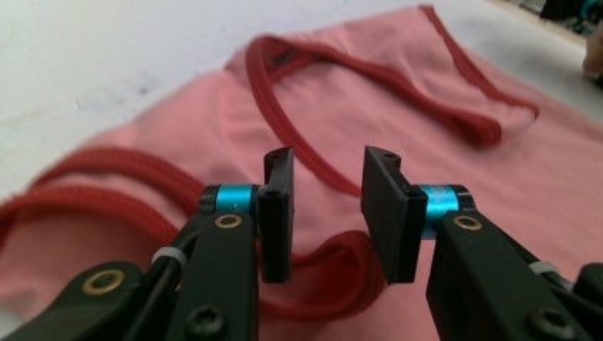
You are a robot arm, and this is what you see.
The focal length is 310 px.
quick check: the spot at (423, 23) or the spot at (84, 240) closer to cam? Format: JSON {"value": "spot at (84, 240)"}
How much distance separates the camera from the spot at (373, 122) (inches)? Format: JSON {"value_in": 6.9}
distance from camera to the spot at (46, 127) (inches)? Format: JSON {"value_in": 5.2}
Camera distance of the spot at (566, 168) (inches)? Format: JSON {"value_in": 7.7}
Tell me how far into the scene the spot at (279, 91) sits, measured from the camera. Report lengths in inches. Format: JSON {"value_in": 7.1}
